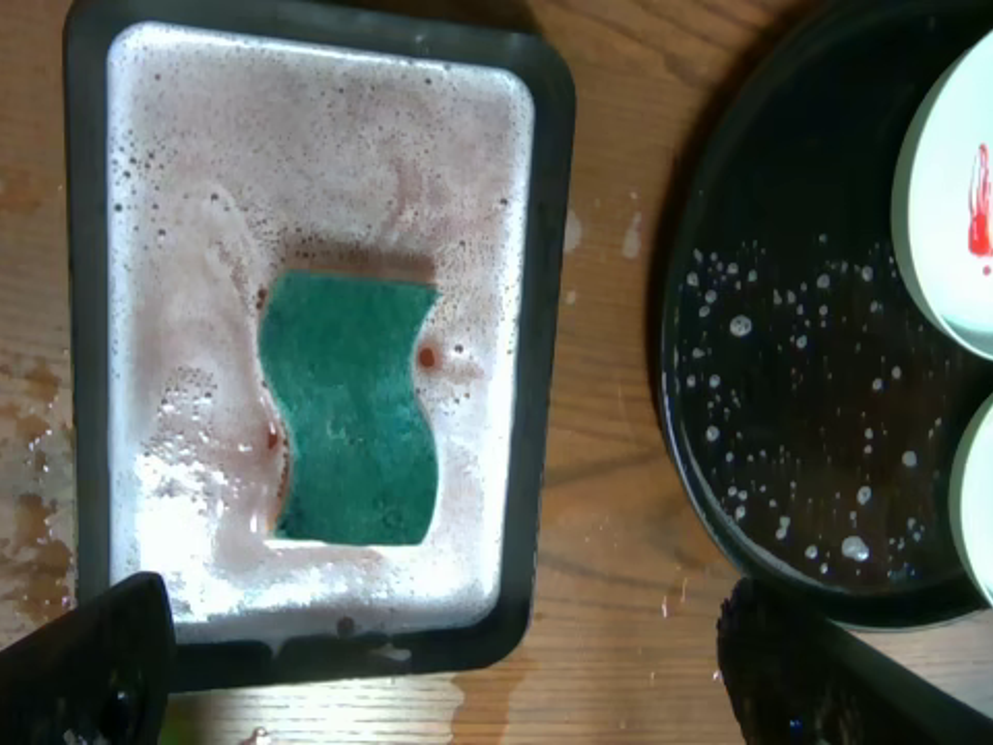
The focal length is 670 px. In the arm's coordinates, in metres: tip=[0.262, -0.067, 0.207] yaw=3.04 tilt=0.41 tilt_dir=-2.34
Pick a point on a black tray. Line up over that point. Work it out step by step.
Black tray: pixel (321, 659)
Going straight down, the gripper lands at: (327, 393)
Offset right in the picture ≈ -0.003 m
Offset up in the picture ≈ -0.122 m
Picture right, in the arm's axes = (cos(yaw), sin(yaw)) = (cos(3.04), sin(3.04)) = (-0.995, 0.101)
Picture up, in the arm's axes = (-sin(yaw), cos(yaw)) = (-0.101, -0.995)
Move = offset right × picture right + offset up × picture up = -0.003 × (-0.995, 0.101) + (-0.122) × (-0.101, -0.995) = (0.015, 0.121) m
Target = tip + move = (0.262, -0.067) + (0.015, 0.121) = (0.277, 0.054) m
Length of the move = √(0.015² + 0.121²) = 0.122 m
Lined up to begin with (within 0.02 m)? 0.122 ≥ 0.02, so no
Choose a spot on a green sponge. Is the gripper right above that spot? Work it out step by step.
Green sponge: pixel (340, 330)
Going straight down, the gripper lands at: (327, 393)
Offset right in the picture ≈ 0.005 m
Offset up in the picture ≈ 0.026 m
Picture right, in the arm's axes = (cos(yaw), sin(yaw)) = (cos(3.04), sin(3.04)) = (-0.995, 0.101)
Picture up, in the arm's axes = (-sin(yaw), cos(yaw)) = (-0.101, -0.995)
Move = offset right × picture right + offset up × picture up = 0.005 × (-0.995, 0.101) + 0.026 × (-0.101, -0.995) = (-0.008, -0.025) m
Target = tip + move = (0.262, -0.067) + (-0.008, -0.025) = (0.254, -0.092) m
Length of the move = √((-0.008)² + (-0.025)²) = 0.026 m
Lined up (within 0.02 m)? 0.026 ≥ 0.02, so no
